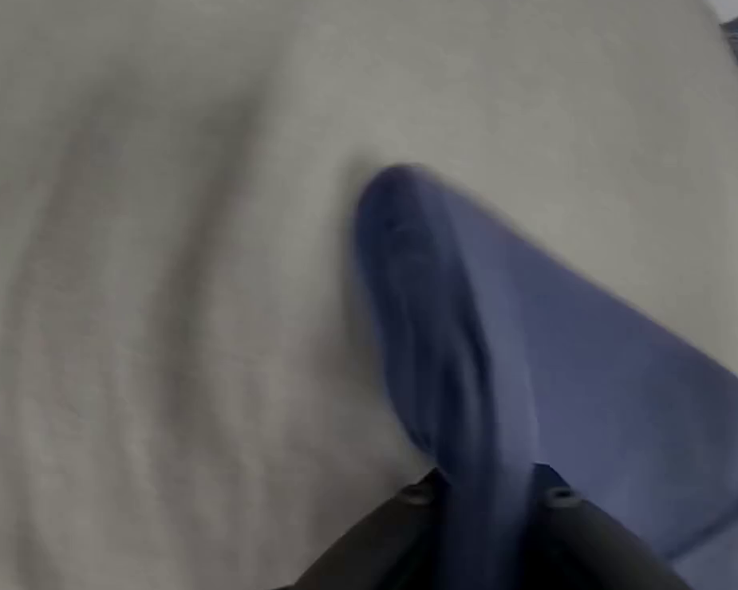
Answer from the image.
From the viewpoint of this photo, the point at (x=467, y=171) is fourteen centimetres away.
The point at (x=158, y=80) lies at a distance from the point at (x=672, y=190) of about twenty-nine centimetres.
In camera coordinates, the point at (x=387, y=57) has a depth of thirteen centimetres.
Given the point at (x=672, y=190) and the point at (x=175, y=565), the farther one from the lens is the point at (x=672, y=190).
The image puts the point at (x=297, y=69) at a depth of eleven centimetres.
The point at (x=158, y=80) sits nine centimetres from the camera.
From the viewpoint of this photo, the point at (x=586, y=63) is twenty-one centimetres away.
